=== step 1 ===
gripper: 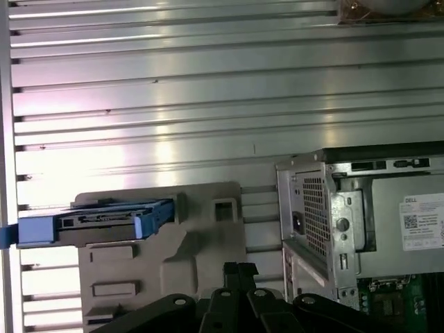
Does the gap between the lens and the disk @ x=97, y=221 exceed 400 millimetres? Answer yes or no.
no
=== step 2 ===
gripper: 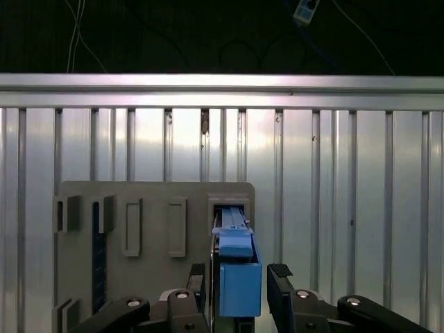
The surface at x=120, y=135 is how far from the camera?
~298 millimetres
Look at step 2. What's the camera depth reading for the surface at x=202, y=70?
~1122 millimetres
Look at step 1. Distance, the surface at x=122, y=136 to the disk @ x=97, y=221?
~185 millimetres
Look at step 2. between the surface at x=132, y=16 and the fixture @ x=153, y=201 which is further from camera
the surface at x=132, y=16
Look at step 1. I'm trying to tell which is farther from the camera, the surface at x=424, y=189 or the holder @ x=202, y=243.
the holder @ x=202, y=243
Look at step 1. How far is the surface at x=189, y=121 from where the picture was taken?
~376 millimetres
